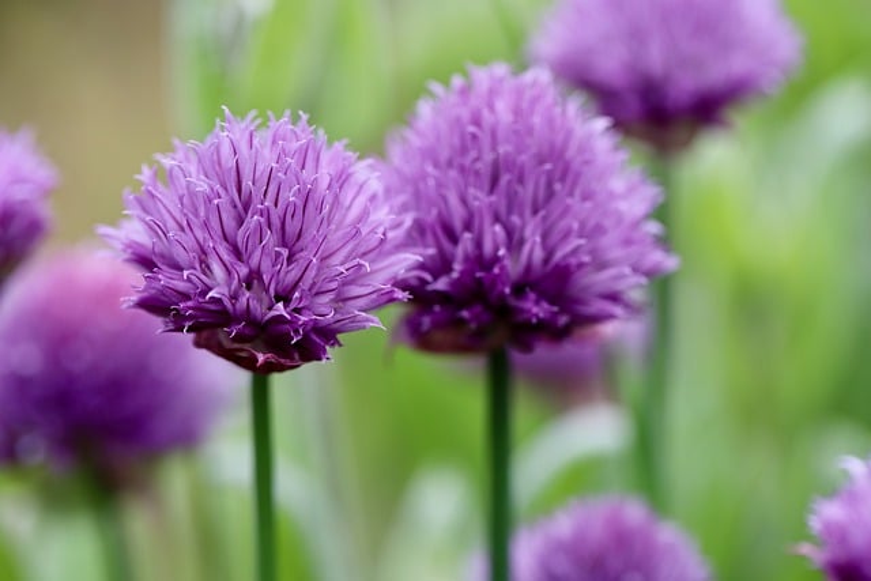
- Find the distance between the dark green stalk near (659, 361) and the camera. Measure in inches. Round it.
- I'd say 10 in.
